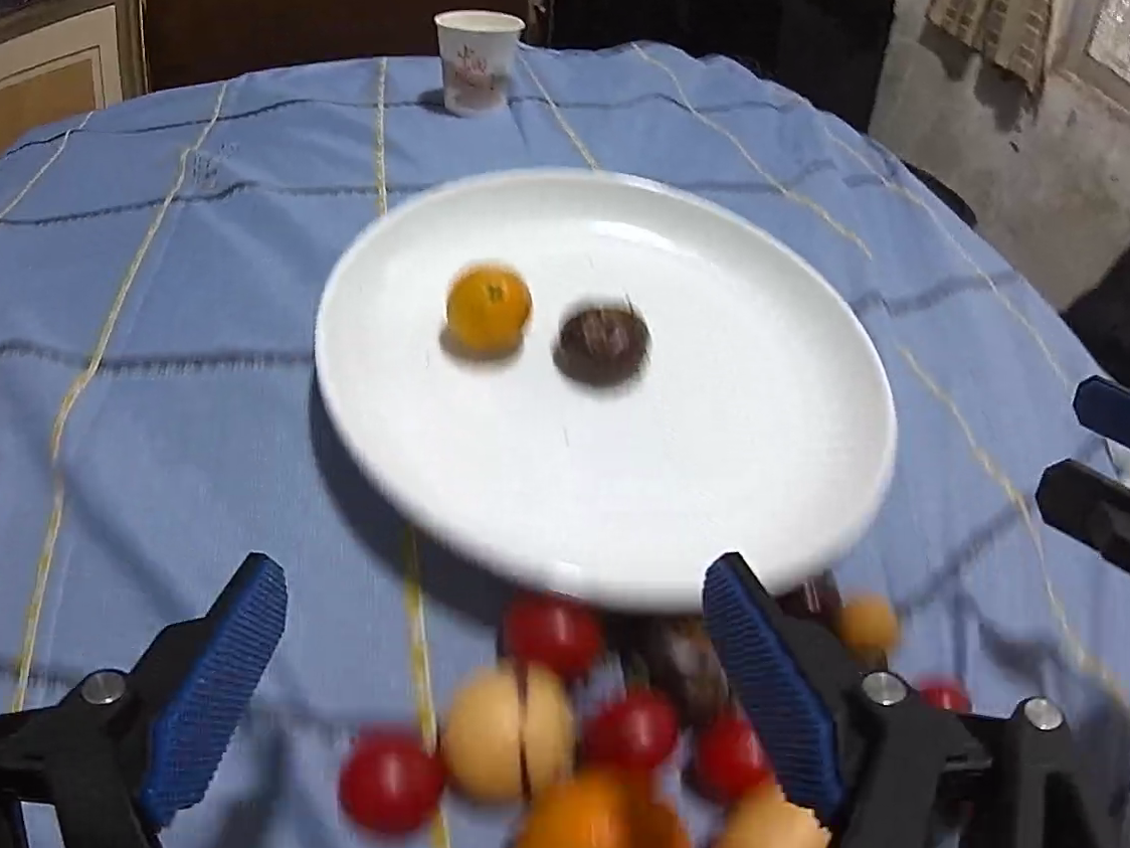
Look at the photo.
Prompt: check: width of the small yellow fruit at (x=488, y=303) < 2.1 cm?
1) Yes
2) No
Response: 2) No

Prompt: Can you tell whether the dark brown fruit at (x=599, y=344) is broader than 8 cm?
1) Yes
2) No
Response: 2) No

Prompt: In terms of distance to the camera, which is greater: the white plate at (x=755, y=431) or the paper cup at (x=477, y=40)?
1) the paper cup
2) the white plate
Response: 1) the paper cup

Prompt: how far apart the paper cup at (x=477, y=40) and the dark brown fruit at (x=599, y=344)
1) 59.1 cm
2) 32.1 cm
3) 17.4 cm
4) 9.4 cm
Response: 2) 32.1 cm

